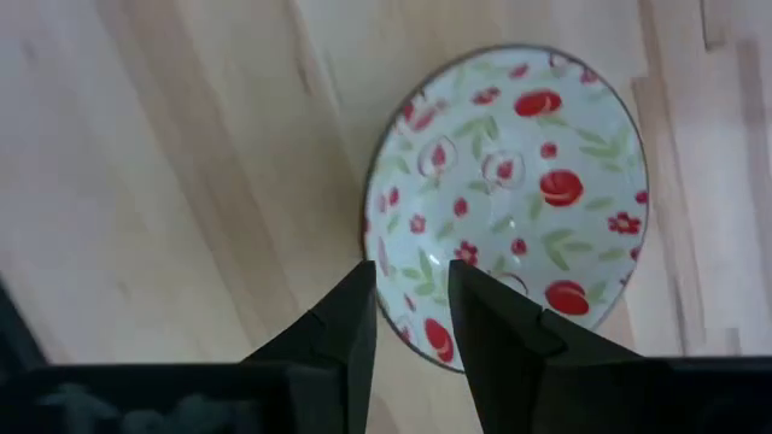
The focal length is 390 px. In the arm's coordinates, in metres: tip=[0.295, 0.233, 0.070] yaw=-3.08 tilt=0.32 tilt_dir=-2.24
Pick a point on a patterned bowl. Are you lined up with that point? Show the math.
Patterned bowl: pixel (509, 198)
Going straight down, the gripper lands at: (387, 252)
Offset right in the image ≈ 0.064 m
Offset up in the image ≈ 0.018 m
Image right, in the arm's axes = (cos(yaw), sin(yaw)) = (cos(-3.08), sin(-3.08)) = (-0.998, -0.062)
Image up, in the arm's axes = (-sin(yaw), cos(yaw)) = (0.062, -0.998)
Move = offset right × image right + offset up × image up = 0.064 × (-0.998, -0.062) + 0.018 × (0.062, -0.998) = (-0.063, -0.022) m
New position = tip + move = (0.295, 0.233) + (-0.063, -0.022) = (0.232, 0.211) m
Length of the move = √((-0.063)² + (-0.022)²) = 0.067 m
Lined up (within 0.02 m)? 0.067 ≥ 0.02, so no
